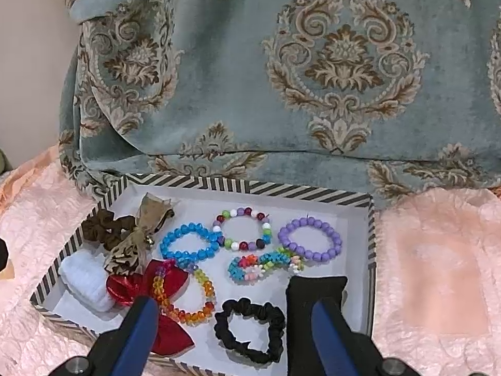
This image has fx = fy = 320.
Which way the teal damask-patterned drape moves to reach the shallow white tray at (x=198, y=199), left or right in the image: left.
If the black scrunchie were picked up and set down at the teal damask-patterned drape, it would have traveled across the image to the right.
the depth move for the black scrunchie to reach the shallow white tray at (x=198, y=199), relative to the camera, is farther
